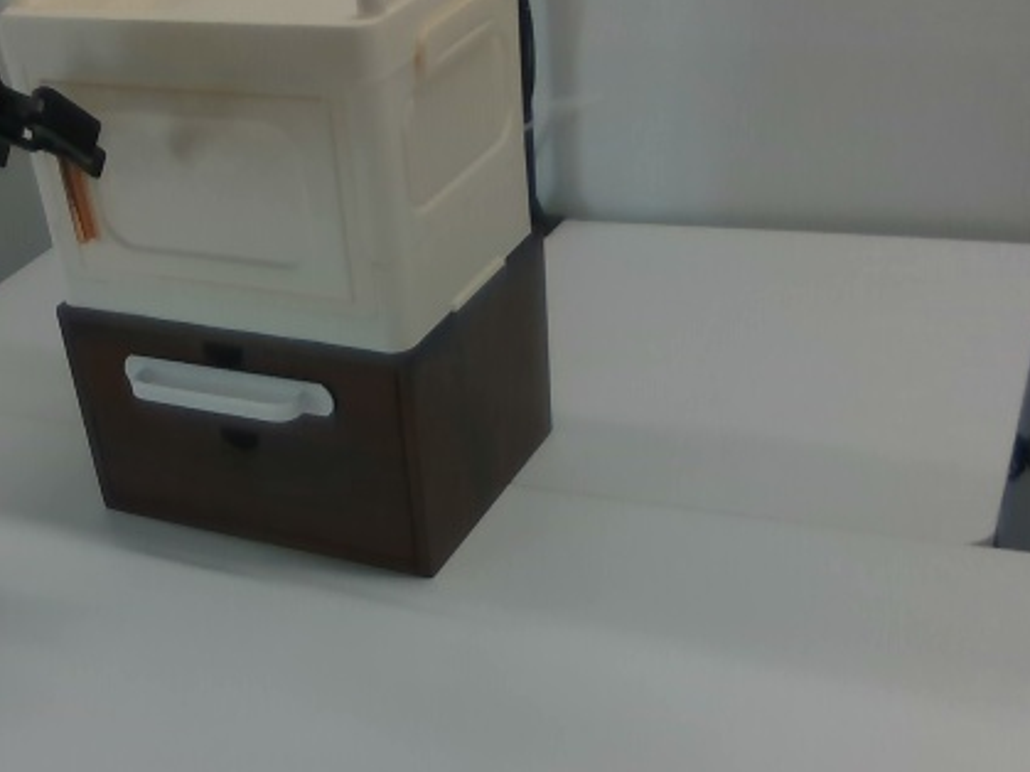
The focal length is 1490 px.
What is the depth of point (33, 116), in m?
1.028
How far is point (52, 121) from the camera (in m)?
1.035
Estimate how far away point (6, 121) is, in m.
1.046
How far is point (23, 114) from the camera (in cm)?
104.1
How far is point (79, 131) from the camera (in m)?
1.070
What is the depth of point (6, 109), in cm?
103.6
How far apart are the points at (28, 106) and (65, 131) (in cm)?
3.0
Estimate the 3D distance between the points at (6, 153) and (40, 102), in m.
0.146
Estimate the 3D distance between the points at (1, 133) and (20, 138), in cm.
1.4
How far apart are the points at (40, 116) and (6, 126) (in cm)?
4.0
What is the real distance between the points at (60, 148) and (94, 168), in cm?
4.6
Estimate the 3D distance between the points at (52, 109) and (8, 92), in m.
0.034
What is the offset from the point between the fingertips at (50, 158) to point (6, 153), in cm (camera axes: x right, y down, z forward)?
-3.8, -0.8, 1.7
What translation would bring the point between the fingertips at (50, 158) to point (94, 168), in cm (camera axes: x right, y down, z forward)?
3.8, 1.5, -2.9
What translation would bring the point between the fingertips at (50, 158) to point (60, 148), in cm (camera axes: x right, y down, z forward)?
1.9, 1.1, -7.0
